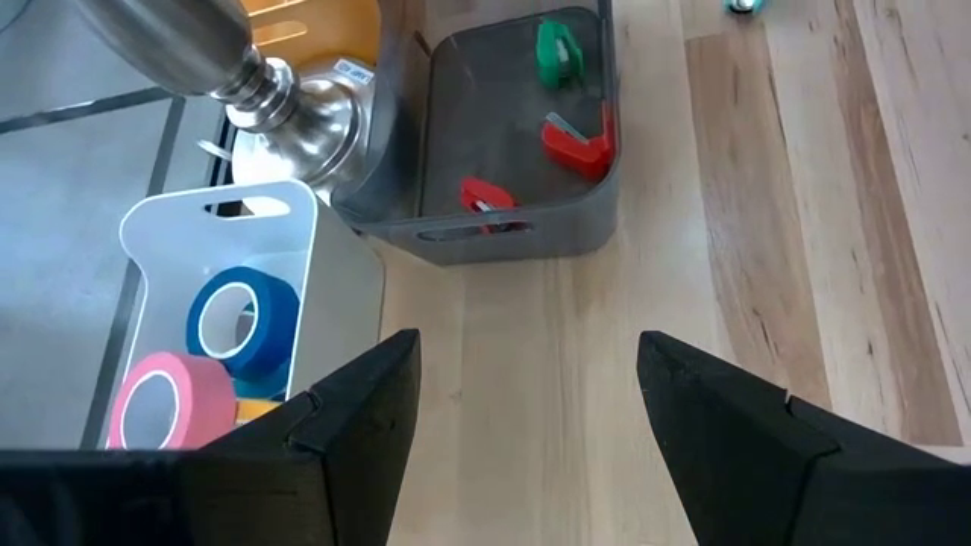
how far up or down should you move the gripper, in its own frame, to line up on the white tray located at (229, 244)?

down 3.3 cm

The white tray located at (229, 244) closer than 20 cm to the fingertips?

nope

